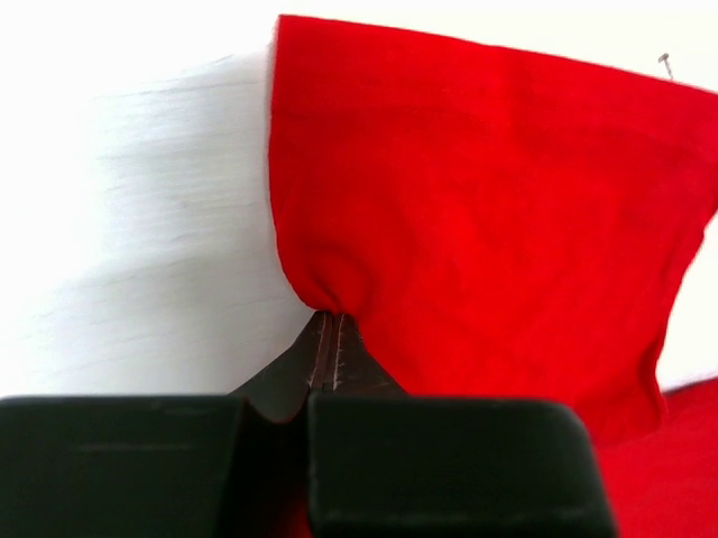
Operator: Which of these is closer to the viewer: point (295, 222) or point (632, 475)? Format: JSON
Robot: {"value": "point (295, 222)"}
Operator: How far off is point (536, 117) from whoever took this picture? Use inches. Format: JSON
Robot: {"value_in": 5.4}
Operator: For this image, determine the depth of point (195, 358). Use inches. Format: JSON
Robot: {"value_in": 6.0}
Operator: How far away from the viewer does point (293, 244) sit? Use inches. Format: JSON
Robot: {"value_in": 5.4}
